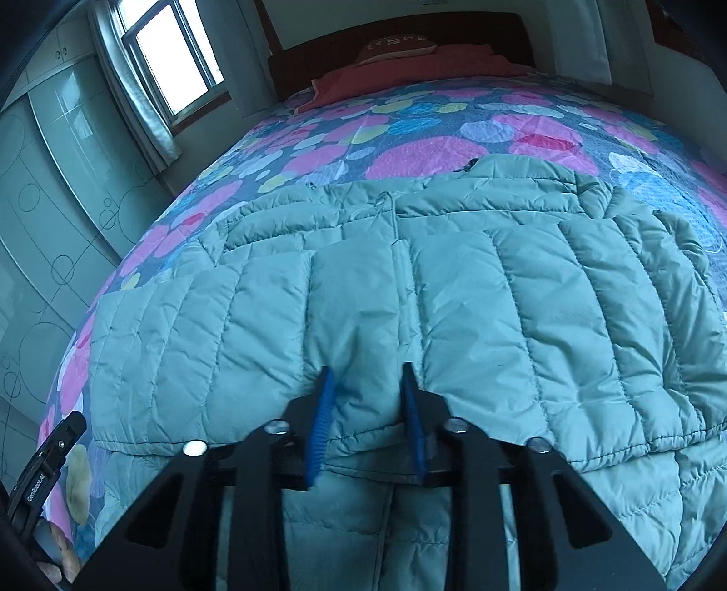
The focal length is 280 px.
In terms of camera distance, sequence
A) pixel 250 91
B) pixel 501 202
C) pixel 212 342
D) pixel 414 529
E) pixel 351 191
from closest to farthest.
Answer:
pixel 414 529 < pixel 212 342 < pixel 501 202 < pixel 351 191 < pixel 250 91

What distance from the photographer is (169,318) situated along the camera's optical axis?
16.6 cm

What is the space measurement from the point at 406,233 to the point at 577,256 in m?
0.118

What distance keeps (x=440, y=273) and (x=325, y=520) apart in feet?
0.452

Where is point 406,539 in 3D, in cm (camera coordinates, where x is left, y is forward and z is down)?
(-1.5, 8.0, 9.3)

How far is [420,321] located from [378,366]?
0.112 feet

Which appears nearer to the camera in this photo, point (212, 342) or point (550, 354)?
point (550, 354)

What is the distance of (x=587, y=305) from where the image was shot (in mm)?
119

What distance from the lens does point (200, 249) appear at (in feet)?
0.858

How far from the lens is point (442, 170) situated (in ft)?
0.904

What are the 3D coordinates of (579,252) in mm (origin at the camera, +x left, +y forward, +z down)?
(-132, 136, -33)

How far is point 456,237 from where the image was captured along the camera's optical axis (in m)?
0.171

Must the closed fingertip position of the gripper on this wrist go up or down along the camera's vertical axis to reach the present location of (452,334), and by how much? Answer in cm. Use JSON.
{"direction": "up", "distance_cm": 2.2}

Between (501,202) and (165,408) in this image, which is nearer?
(165,408)

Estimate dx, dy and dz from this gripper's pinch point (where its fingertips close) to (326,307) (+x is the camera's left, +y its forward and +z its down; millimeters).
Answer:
(21, 7, -35)

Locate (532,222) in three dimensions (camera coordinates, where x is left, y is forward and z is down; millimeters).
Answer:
(-116, 167, -58)

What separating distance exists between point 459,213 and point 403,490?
178mm

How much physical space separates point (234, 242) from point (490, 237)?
0.755 feet

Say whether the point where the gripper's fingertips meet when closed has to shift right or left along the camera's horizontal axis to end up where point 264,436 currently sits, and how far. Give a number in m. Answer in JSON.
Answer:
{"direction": "left", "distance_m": 0.032}

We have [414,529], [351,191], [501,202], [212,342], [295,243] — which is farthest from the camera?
[351,191]

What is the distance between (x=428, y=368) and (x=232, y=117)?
208.0 cm

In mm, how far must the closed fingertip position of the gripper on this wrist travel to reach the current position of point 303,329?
41

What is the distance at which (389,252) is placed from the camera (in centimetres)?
16.0

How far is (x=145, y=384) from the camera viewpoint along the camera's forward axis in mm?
134

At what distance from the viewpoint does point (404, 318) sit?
5.31 inches

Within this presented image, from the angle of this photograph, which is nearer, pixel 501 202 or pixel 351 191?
pixel 501 202

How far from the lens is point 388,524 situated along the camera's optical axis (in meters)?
0.086
